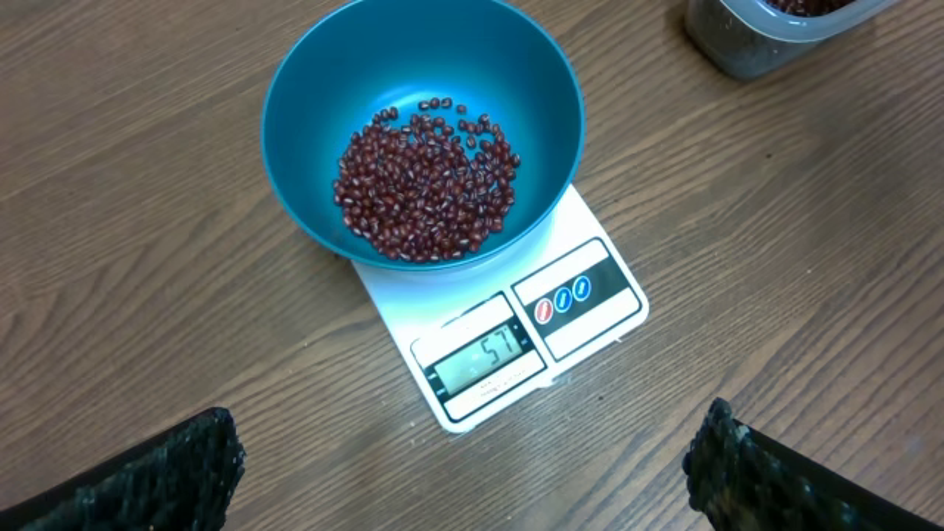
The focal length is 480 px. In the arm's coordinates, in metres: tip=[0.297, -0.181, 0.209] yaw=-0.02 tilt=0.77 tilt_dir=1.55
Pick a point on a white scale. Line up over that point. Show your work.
White scale: pixel (592, 288)
Where the gripper would land: (472, 427)
Gap right in the image ≈ 0.075 m
Gap up in the image ≈ 0.085 m
Image right, in the arm's axes = (cos(yaw), sin(yaw)) = (cos(-0.02), sin(-0.02)) = (1.000, -0.020)
Image up, in the arm's axes = (-sin(yaw), cos(yaw)) = (0.020, 1.000)
Move = gap right × image right + gap up × image up = 0.075 × (1.000, -0.020) + 0.085 × (0.020, 1.000) = (0.077, 0.084) m
Target = tip + move = (0.297, -0.181) + (0.077, 0.084) = (0.374, -0.097) m
Length of the move = √(0.077² + 0.084²) = 0.114 m
Lined up to begin with (within 0.02 m)? 0.114 ≥ 0.02, so no
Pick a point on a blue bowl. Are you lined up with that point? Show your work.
Blue bowl: pixel (428, 59)
Where the gripper would land: (472, 427)
Gap right in the image ≈ -0.029 m
Gap up in the image ≈ 0.220 m
Image right, in the arm's axes = (cos(yaw), sin(yaw)) = (cos(-0.02), sin(-0.02)) = (1.000, -0.020)
Image up, in the arm's axes = (-sin(yaw), cos(yaw)) = (0.020, 1.000)
Move = gap right × image right + gap up × image up = -0.029 × (1.000, -0.020) + 0.220 × (0.020, 1.000) = (-0.025, 0.221) m
Target = tip + move = (0.297, -0.181) + (-0.025, 0.221) = (0.272, 0.040) m
Length of the move = √((-0.025)² + 0.221²) = 0.222 m
Lined up (within 0.02 m)? 0.222 ≥ 0.02, so no
